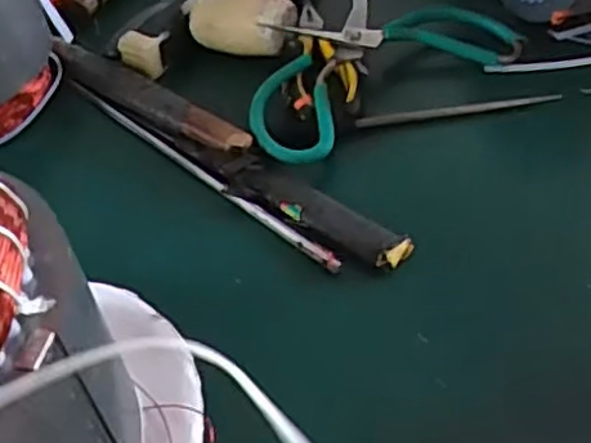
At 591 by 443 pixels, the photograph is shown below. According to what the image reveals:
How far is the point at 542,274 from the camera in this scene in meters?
0.409

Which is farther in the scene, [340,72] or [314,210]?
[340,72]

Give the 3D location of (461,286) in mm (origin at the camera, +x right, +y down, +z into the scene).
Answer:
(87, 34, 412)

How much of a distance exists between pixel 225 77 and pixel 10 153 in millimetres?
169

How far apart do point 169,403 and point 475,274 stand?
172 millimetres

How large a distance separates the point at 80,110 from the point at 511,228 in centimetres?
32.2

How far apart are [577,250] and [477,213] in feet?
0.198

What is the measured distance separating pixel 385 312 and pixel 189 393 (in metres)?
0.111

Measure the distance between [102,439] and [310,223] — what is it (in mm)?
203

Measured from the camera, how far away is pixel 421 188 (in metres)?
0.474

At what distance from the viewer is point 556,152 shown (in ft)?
1.596

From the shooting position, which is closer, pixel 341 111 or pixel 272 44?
pixel 341 111

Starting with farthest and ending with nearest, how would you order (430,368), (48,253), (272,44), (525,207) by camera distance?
(272,44), (525,207), (430,368), (48,253)

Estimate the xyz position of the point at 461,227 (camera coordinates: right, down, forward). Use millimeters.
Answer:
(94, 3, 446)

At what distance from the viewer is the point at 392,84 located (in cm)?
59.0

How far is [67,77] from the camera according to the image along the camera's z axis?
59.3 centimetres

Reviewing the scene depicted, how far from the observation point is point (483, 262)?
1.382ft

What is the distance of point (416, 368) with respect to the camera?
38.4 cm

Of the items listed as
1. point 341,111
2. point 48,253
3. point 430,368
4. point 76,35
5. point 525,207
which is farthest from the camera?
point 76,35

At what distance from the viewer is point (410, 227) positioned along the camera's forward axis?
1.472 feet

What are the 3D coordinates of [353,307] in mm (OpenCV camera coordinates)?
(31, 46, 416)

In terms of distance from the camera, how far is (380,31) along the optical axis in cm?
55.3

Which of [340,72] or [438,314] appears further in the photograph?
[340,72]
